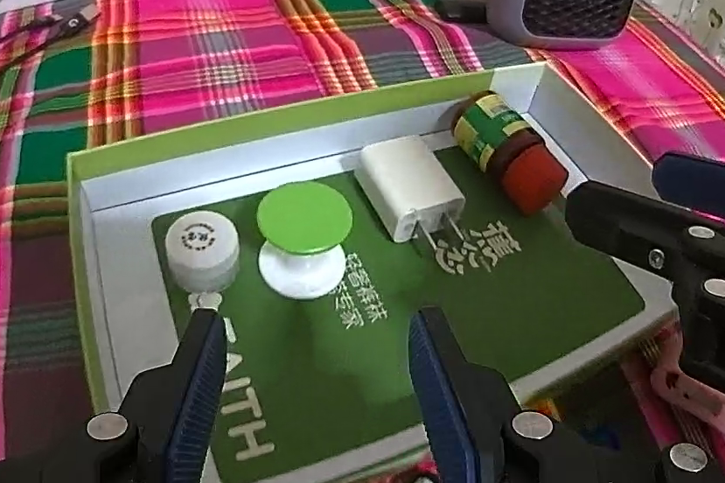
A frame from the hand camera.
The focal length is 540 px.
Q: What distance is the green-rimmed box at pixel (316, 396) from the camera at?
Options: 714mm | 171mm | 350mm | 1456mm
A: 171mm
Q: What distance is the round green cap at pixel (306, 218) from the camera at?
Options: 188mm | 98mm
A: 188mm
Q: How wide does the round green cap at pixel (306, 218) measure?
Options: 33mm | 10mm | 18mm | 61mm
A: 33mm
